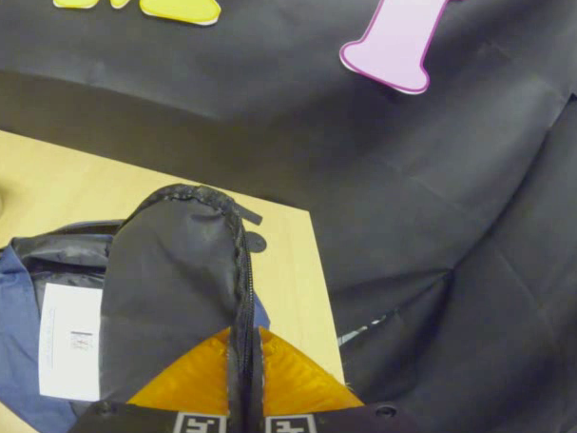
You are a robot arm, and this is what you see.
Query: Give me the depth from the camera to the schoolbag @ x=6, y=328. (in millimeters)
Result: 238 millimeters from the camera.
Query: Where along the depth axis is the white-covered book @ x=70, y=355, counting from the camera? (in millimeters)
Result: 269 millimeters.
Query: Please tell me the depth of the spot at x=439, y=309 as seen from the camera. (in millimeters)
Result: 766 millimeters.
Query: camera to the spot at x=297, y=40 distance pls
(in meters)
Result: The camera is 0.452 meters from the spot at x=297, y=40.
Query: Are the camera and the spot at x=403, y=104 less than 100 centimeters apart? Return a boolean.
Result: True
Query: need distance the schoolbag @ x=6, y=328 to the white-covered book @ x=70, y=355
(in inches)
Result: That's roughly 3.8 inches.
